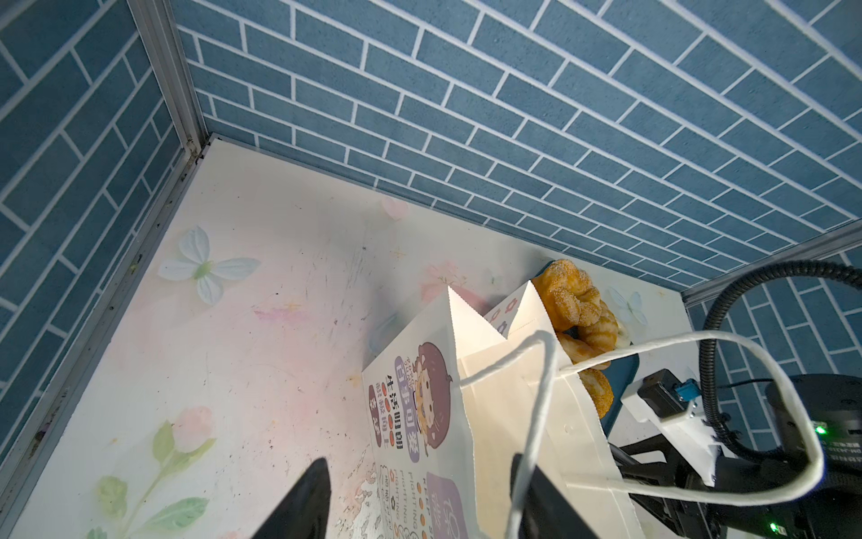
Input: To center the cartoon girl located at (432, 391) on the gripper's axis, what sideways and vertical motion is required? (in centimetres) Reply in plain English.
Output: It's 1 cm right and 6 cm down.
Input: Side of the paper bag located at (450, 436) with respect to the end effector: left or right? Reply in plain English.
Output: Right, that's it.
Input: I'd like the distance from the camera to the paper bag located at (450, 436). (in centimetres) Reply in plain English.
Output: Around 17 cm.
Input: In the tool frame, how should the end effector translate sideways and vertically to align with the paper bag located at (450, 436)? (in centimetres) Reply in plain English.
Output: Go 2 cm right and 6 cm down.
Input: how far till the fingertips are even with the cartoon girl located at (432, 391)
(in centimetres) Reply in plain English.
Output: About 9 cm, forward only.
